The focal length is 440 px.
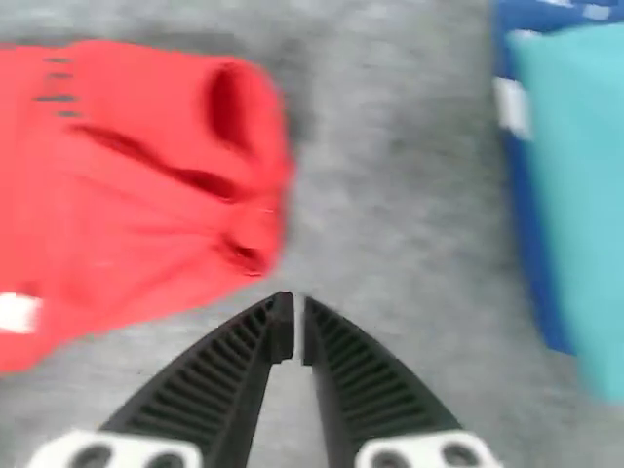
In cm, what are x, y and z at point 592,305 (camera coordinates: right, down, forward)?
(10.7, 2.8, 17.6)

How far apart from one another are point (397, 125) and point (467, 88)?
0.116 feet

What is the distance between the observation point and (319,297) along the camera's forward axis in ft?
0.696

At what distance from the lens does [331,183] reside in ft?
0.681

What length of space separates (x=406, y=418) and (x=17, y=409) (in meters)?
0.233

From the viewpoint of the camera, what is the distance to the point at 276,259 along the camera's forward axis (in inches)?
8.31

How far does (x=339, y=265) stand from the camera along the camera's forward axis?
0.210m

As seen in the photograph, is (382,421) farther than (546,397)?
No

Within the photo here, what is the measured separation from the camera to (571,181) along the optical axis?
17.6 centimetres

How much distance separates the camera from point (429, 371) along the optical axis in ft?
0.697

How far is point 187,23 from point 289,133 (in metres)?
0.069

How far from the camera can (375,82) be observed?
20.3cm

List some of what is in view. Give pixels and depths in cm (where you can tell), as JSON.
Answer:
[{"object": "teal shirt", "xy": [575, 175], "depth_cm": 17.6}, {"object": "red shirt", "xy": [137, 195]}]

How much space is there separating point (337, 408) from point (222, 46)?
0.579ft

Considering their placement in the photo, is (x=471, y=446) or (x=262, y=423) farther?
(x=262, y=423)

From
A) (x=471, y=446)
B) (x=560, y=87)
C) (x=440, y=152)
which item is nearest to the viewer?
(x=471, y=446)

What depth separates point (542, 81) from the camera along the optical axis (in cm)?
18.2

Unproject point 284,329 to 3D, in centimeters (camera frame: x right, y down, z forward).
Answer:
(-1.1, 2.6, 12.0)
